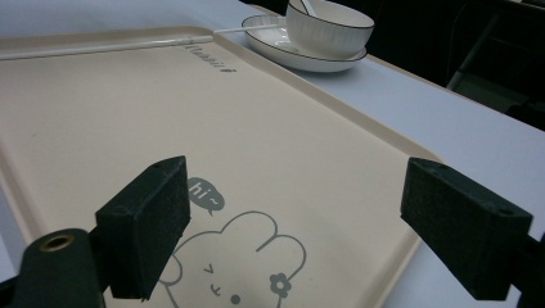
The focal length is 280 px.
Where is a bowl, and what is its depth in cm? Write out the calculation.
Location: (332, 35)
Edge pixels: (286, 19), (367, 39)
Apparent size = √((367 − 286)² + (39 − 19)²) = 83 px
Actual size ≈ 10.4 cm
Distance = focal length × actual size ÷ apparent size = 280 × 10.4 ÷ 83 = 35.1 cm
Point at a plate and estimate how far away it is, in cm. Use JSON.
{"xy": [307, 60], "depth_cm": 33.6}
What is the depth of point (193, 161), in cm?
20.3
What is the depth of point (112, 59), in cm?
29.9
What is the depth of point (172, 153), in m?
0.21
